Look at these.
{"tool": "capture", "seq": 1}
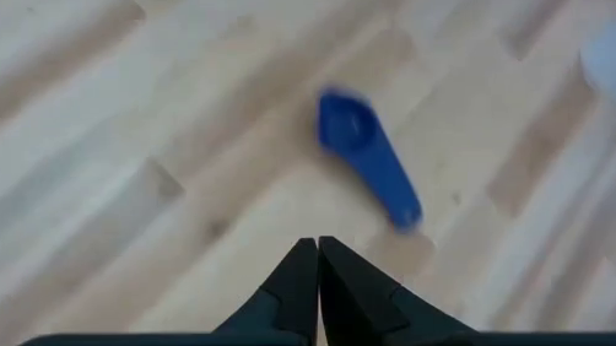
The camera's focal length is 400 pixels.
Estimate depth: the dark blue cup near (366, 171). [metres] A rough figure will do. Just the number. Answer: 0.33
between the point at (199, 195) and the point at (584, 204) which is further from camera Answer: point at (584, 204)
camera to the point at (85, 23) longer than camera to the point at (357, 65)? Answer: No.
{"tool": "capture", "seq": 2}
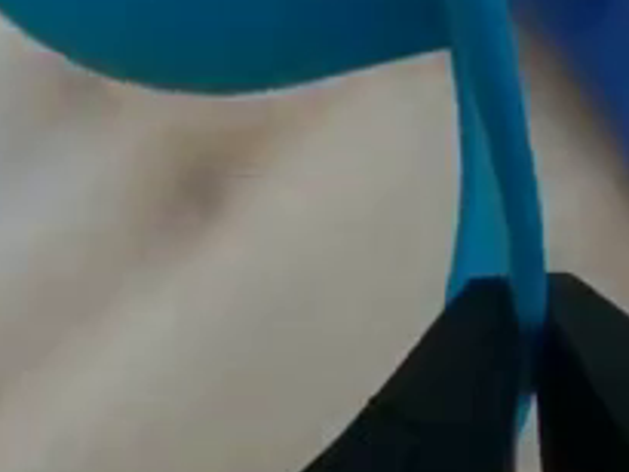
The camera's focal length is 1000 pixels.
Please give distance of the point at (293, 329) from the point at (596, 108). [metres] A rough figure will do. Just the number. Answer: 0.12
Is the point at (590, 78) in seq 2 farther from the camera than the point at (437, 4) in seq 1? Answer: No.
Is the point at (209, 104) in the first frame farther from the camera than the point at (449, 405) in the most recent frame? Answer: Yes.
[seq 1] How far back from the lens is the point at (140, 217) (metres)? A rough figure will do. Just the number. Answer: 0.28
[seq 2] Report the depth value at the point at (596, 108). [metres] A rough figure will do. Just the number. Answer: 0.32
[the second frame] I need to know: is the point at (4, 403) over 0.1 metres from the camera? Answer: Yes.
